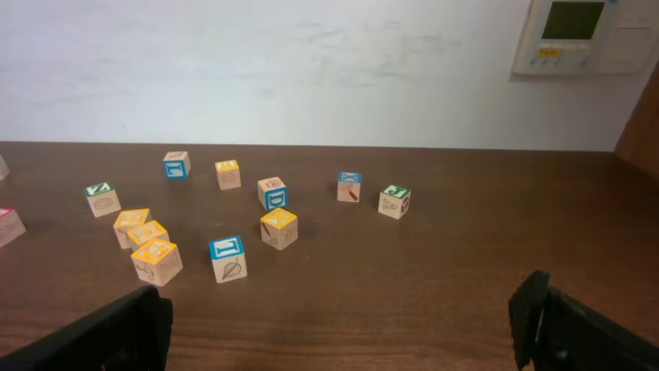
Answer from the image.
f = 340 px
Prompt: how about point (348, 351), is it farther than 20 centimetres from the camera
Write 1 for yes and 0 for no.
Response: 1

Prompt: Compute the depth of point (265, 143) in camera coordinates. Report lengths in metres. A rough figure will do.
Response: 0.63 metres

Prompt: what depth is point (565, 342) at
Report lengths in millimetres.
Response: 77 millimetres

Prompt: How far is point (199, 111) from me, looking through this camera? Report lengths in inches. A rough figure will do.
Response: 23 inches

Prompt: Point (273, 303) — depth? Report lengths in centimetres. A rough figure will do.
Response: 30 centimetres

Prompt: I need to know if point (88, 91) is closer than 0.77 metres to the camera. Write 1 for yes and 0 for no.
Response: 1

